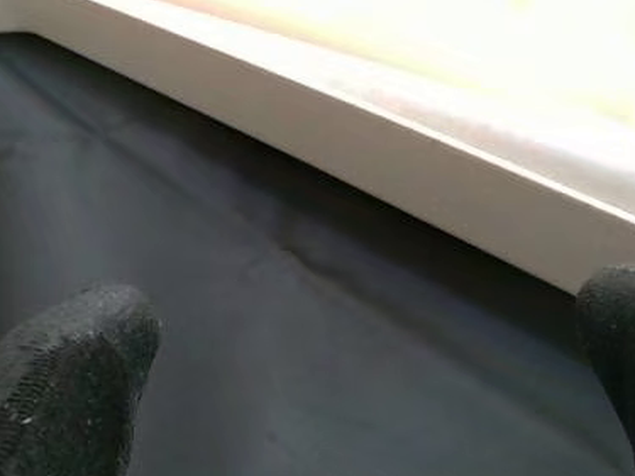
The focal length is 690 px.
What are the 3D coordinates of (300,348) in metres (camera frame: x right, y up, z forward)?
(-0.005, -0.034, 0.214)

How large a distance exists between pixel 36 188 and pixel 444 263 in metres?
0.16

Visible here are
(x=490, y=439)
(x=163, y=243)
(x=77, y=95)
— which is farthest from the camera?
(x=77, y=95)

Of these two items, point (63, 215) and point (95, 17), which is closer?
point (63, 215)

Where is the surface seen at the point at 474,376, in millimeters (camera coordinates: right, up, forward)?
(47, -41, 205)

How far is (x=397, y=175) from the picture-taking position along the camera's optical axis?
25.4 cm

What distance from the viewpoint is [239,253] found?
0.25 metres

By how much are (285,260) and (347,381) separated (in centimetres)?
5.7

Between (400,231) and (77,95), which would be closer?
(400,231)

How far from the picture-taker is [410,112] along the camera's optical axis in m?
0.25

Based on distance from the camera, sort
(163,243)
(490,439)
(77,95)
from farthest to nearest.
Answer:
(77,95), (163,243), (490,439)

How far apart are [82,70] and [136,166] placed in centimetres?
9.8

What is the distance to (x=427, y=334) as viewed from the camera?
0.716 ft

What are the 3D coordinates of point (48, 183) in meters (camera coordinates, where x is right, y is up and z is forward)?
(-0.107, 0.022, 0.275)

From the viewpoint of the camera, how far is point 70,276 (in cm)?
23.6

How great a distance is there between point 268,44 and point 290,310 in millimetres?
129

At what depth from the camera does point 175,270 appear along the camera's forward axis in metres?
0.24

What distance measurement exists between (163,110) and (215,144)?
39mm

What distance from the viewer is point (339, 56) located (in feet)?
0.92

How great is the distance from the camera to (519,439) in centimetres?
18.9

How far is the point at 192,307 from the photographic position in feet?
0.74

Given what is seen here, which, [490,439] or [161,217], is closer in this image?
[490,439]

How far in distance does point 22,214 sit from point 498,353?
18.0cm
